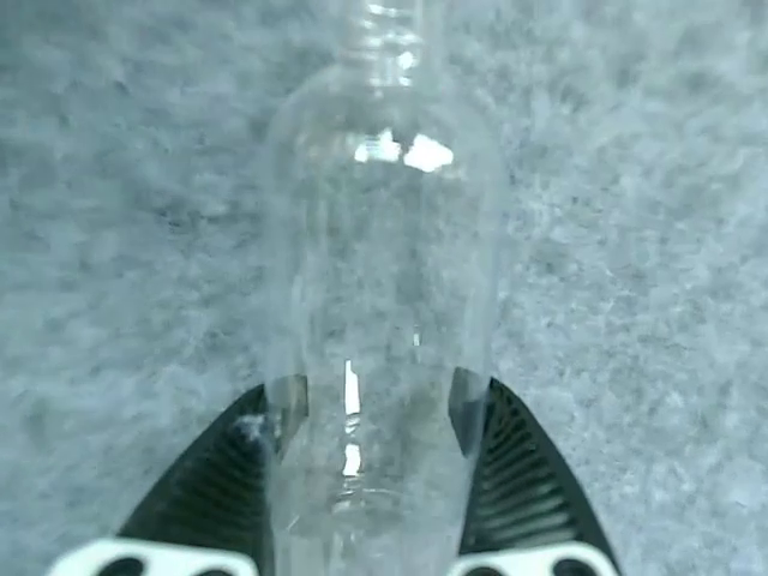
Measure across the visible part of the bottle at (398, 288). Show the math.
True size ~ 4.9 cm
Edges: (269, 288), (496, 288)
Apparent size = 496 - 269 = 227 px
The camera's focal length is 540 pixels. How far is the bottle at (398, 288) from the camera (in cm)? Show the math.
Distance from the camera = focal length * true size / apparent size = 540 * 4.9 / 227 = 11.7 cm
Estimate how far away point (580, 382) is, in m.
0.127
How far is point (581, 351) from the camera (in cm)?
12.5
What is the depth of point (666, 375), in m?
0.128
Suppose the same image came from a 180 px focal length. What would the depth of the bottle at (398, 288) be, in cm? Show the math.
Distance from the camera = focal length * true size / apparent size = 180 * 4.9 / 227 = 3.9 cm
